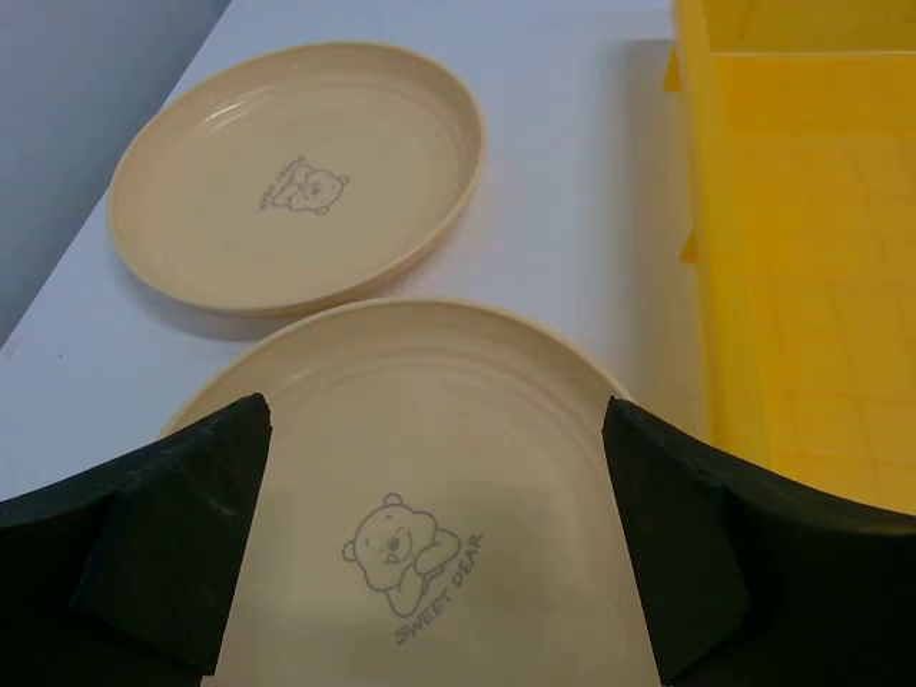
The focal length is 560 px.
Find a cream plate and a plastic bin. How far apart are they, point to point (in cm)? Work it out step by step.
Cream plate: at (301, 178), depth ≈ 32.6 cm
Plastic bin: at (796, 86), depth ≈ 32.4 cm
Gap in the image plane ≈ 29.4 cm
Depth gap = 32.6 − 32.4 = 0.2 cm
Total distance = √(gap in the image plane² + depth gap²) = √(29.4² + 0.2²) = 29.4 cm
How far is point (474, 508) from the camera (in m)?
0.21
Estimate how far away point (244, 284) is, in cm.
28.7
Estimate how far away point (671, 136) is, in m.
0.31
